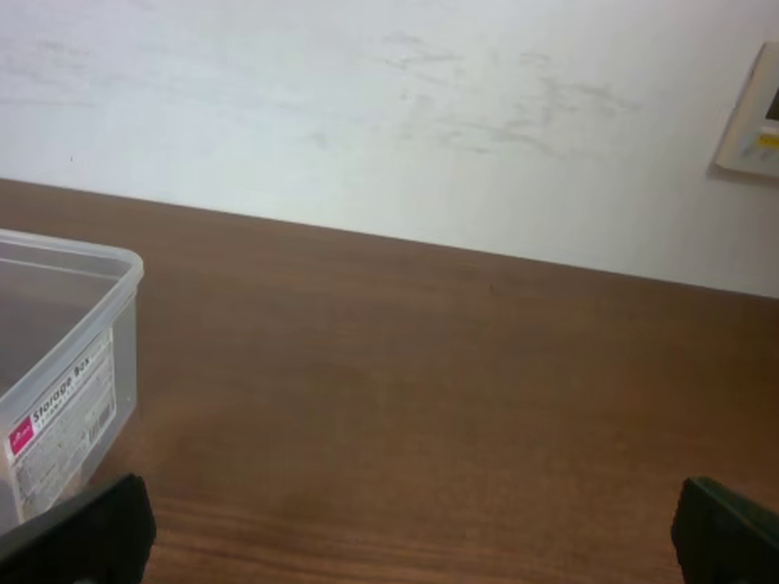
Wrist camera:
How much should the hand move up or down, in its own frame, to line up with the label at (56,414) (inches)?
2.7 down

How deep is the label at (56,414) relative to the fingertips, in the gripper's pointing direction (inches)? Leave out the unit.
4.6

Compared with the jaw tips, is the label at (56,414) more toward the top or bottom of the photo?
Top

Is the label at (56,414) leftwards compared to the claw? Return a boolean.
True

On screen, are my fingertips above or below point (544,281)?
Below

